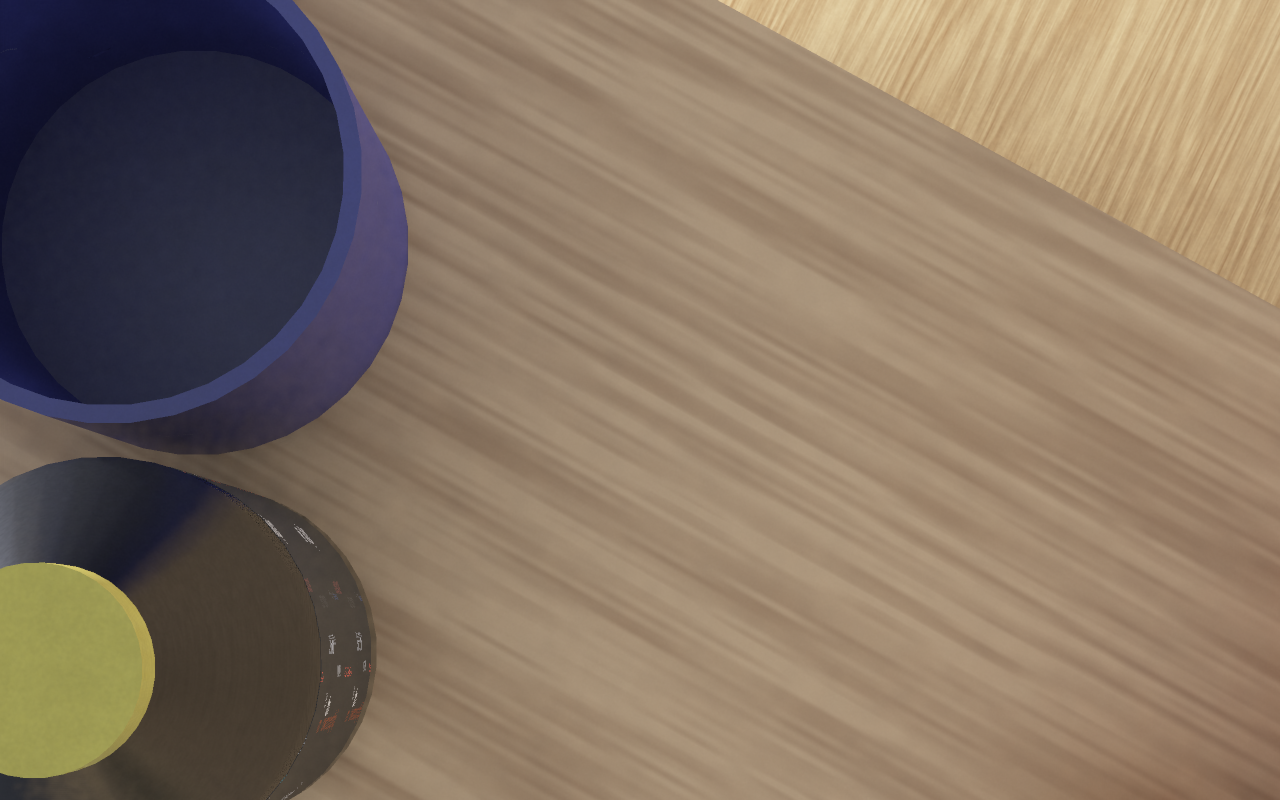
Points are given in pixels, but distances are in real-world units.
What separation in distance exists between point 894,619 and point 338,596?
12.3 centimetres

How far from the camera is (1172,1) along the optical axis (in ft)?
3.94

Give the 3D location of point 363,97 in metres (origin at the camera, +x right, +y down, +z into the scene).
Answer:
(-0.055, -0.060, 0.690)

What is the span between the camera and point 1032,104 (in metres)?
1.20

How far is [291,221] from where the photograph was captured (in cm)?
68.4

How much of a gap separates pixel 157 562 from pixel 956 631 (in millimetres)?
213

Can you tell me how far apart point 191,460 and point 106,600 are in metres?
0.20

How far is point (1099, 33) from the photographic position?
3.942 ft

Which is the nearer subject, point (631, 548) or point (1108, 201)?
point (631, 548)

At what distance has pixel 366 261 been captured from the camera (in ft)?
1.98

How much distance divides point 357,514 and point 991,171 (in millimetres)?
143

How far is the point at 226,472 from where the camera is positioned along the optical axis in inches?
26.99

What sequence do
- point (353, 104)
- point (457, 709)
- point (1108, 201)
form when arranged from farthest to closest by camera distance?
point (1108, 201) > point (457, 709) > point (353, 104)

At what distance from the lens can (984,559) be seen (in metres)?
0.68

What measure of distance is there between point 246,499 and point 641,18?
0.16 metres

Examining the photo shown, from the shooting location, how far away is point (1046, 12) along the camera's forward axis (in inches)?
47.32

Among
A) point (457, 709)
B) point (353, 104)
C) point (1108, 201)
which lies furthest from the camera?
point (1108, 201)

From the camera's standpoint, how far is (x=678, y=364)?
68.7 cm

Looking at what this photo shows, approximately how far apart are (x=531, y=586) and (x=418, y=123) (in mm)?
94

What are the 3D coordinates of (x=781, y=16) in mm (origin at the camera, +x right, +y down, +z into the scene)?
(49, -133, 1202)

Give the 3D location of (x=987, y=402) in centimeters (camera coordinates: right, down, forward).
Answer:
(6.9, 0.0, 68.6)

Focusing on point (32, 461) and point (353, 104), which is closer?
point (353, 104)

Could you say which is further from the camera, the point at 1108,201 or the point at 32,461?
the point at 1108,201
